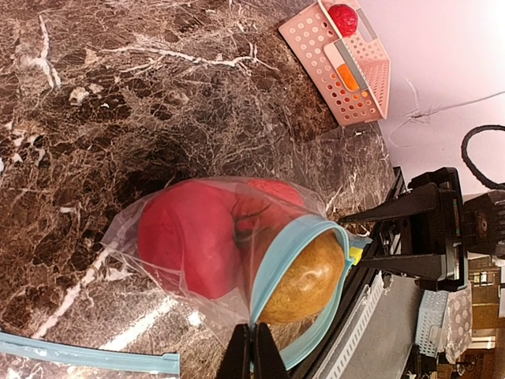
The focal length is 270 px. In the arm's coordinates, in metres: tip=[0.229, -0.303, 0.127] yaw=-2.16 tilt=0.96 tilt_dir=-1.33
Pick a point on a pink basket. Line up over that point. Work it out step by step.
Pink basket: at (311, 33)
Going straight down, the gripper lands at: (140, 295)
Gap right in the image ≈ 0.181 m
Gap up in the image ≈ 0.321 m
Image right, in the arm's axes = (cos(yaw), sin(yaw)) = (cos(-2.16), sin(-2.16)) = (-0.556, -0.831)
Image up, in the arm's axes = (-sin(yaw), cos(yaw)) = (0.831, -0.556)
Move = gap right × image right + gap up × image up = 0.181 × (-0.556, -0.831) + 0.321 × (0.831, -0.556) = (0.166, -0.329) m
Goal = tip + move = (0.229, -0.303) + (0.166, -0.329) = (0.395, -0.632) m
Length of the move = √(0.166² + (-0.329)²) = 0.369 m
Lined up already (within 0.02 m)? 0.369 ≥ 0.02, so no
